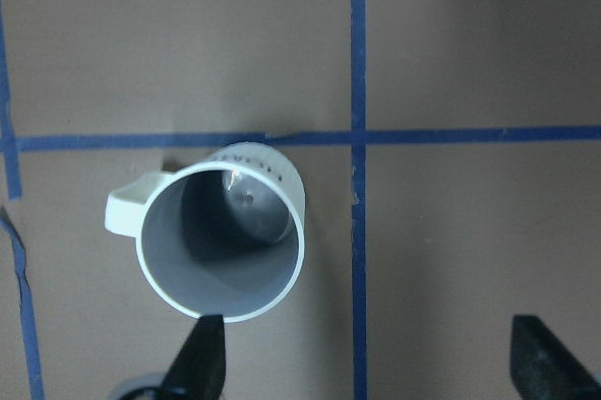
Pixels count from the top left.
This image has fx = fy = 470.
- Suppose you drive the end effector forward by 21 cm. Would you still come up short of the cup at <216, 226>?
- No.
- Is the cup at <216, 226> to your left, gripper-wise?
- Yes.
